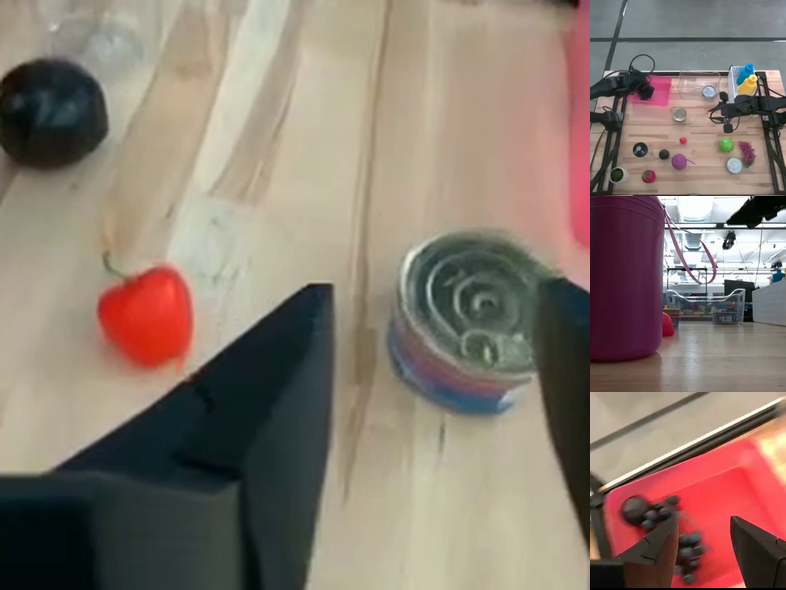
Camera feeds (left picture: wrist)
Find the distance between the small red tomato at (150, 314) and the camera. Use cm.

33.2 centimeters.

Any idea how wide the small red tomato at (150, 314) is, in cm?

3.8 centimeters.

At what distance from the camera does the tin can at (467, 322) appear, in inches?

13.7 inches.

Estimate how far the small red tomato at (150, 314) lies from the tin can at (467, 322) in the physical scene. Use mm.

140 millimeters.

